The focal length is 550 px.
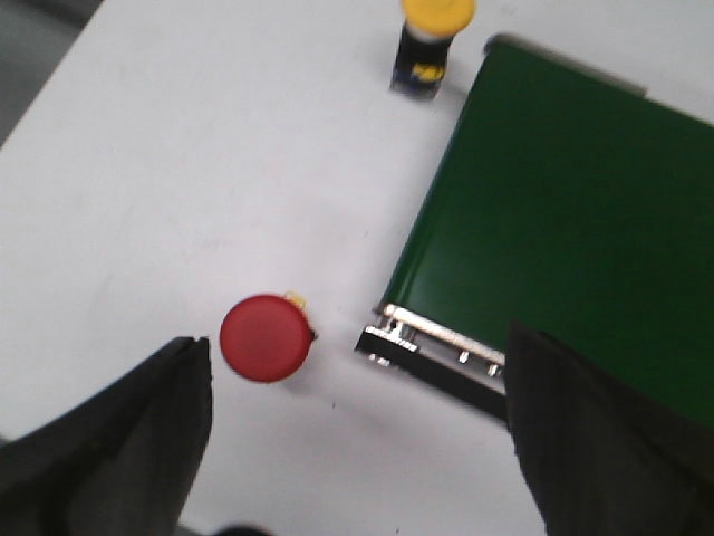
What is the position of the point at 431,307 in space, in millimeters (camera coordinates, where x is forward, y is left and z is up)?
(245, -33, -29)

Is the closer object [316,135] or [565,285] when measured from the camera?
[565,285]

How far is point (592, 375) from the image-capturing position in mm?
91

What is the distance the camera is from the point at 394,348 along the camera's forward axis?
0.239 metres

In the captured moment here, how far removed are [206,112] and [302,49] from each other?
0.072 metres

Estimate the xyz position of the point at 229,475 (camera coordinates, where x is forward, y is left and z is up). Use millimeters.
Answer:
(289, 68, -122)

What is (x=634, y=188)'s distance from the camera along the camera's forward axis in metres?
0.266

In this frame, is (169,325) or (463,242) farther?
(169,325)

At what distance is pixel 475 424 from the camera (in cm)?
30.4

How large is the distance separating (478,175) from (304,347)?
11.5cm

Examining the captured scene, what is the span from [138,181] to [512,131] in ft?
0.690

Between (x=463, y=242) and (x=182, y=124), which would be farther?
(x=182, y=124)

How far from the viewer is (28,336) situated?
29.8cm

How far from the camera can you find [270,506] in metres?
0.288

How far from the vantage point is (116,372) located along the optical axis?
29.7 centimetres

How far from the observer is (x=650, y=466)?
7.0cm

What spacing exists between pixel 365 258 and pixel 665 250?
0.153m
